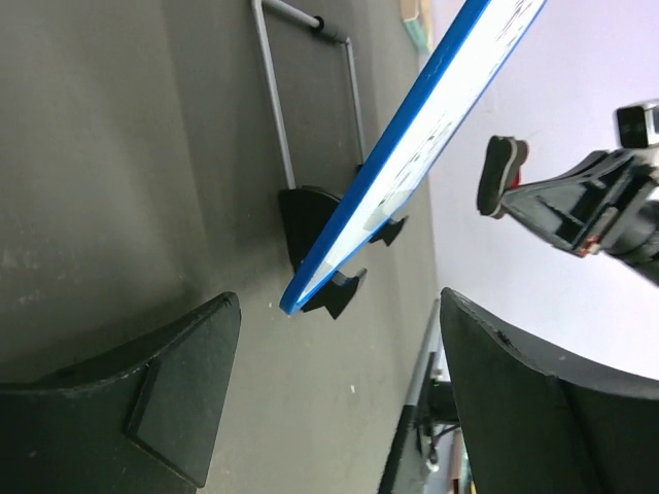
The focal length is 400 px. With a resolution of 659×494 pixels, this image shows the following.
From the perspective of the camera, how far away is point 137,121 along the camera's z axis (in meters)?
0.126

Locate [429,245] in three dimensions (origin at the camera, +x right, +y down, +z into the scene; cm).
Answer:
(17.8, -0.4, 75.3)

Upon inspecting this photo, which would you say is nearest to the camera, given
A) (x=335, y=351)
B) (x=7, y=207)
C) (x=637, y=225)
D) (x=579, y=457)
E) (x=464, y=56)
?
(x=579, y=457)

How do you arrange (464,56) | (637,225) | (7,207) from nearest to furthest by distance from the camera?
(7,207) < (464,56) < (637,225)

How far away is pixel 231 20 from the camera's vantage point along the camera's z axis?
177mm

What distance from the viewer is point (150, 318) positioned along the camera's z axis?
0.127 m

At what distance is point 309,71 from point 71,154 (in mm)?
181

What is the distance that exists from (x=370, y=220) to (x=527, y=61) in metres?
0.698

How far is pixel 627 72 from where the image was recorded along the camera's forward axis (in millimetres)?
684

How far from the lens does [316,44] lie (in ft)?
0.879

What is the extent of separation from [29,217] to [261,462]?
0.144 metres

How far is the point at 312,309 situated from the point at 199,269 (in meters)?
0.087

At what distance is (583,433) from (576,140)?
81.0 centimetres

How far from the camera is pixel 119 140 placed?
11.9 cm

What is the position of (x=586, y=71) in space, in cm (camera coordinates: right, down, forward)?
(44.5, -31.2, 70.3)

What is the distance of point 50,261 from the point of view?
0.324 feet

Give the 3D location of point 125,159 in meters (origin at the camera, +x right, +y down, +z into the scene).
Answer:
(-0.064, -0.027, 0.121)

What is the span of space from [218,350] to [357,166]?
9.63 inches

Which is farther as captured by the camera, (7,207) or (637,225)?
(637,225)

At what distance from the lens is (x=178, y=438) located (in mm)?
97

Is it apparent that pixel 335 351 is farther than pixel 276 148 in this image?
Yes

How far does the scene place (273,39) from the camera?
0.694 feet

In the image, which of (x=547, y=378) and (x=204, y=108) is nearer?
(x=547, y=378)
